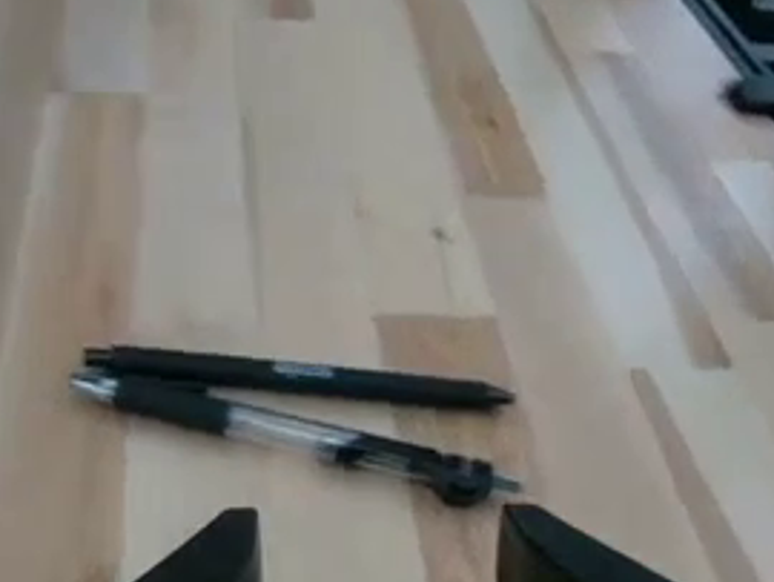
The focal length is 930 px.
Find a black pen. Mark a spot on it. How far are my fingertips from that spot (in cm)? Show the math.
Where the fingertips would meet: at (390, 551), depth ≈ 11.0 cm
Black pen: at (204, 368), depth ≈ 30.9 cm
Forward = object depth − fingertip depth = 30.9 − 11.0 = 19.9 cm
Right of the fingertips ≈ -4.3 cm
Down from the fingertips ≈ -2.6 cm
Total distance = √(forward² + right² + down²) = √(19.9² + (-4.3)² + (-2.6)²) = 20.5 cm
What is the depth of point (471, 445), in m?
0.307
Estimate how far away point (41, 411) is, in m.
0.298
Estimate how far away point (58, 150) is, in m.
0.394
